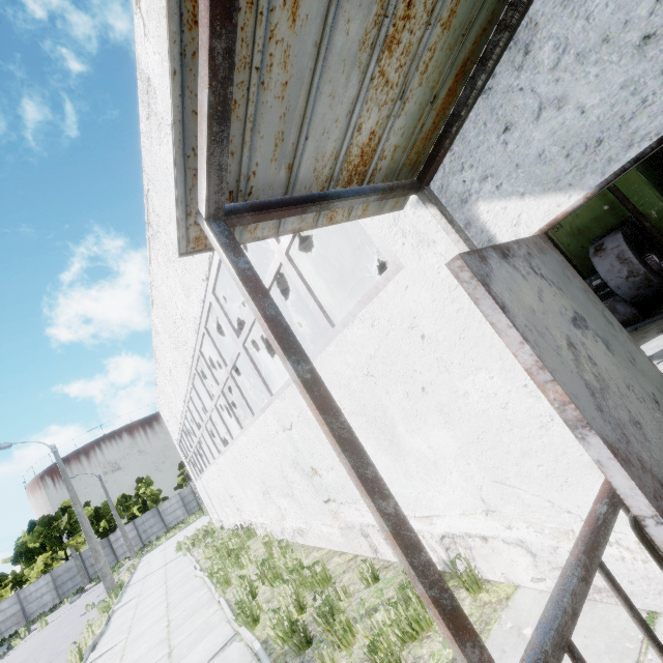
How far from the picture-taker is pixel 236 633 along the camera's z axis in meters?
5.02

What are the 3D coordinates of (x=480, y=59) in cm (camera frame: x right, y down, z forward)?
(73, -134, 163)

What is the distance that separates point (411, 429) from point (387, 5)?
2954 mm

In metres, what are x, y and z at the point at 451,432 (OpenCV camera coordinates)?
(1.01, 0.86, 2.81)

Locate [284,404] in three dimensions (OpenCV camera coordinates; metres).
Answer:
(-0.75, 1.17, 5.30)

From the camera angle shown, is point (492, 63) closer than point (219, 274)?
Yes

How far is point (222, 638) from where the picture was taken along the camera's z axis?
513cm

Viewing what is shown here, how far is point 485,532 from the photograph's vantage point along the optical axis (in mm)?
2918

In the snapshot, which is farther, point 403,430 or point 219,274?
point 219,274

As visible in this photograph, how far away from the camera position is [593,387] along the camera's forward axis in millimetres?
1019

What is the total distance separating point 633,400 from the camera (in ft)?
3.84

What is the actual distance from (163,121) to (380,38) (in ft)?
16.9

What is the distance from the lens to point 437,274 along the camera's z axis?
2.38 metres

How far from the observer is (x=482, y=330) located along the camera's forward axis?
227 centimetres

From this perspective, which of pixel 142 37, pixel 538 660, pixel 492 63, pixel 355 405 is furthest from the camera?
pixel 142 37

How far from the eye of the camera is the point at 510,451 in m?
2.44

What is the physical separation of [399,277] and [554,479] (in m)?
1.78

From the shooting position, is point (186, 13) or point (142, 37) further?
point (142, 37)

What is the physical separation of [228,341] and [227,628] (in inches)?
423

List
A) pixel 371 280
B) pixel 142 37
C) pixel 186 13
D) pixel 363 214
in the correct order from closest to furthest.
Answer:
pixel 186 13, pixel 363 214, pixel 142 37, pixel 371 280

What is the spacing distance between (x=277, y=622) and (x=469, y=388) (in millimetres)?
4217

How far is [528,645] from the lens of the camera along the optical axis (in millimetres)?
1107

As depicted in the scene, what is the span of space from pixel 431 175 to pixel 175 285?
7.06 meters
